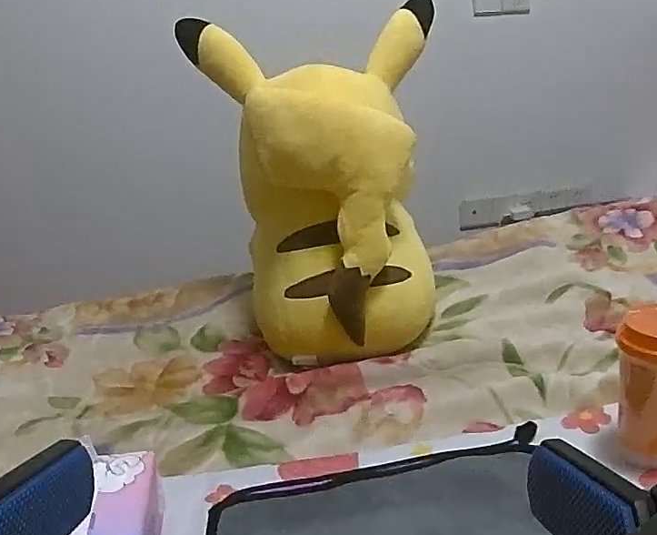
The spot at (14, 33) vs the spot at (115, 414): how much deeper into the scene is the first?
0.78 metres.
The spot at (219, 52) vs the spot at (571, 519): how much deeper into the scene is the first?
0.74 metres.
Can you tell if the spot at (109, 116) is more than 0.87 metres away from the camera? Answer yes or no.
Yes.
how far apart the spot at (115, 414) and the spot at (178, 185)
1.07 metres.
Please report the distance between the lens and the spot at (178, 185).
1.75 metres.
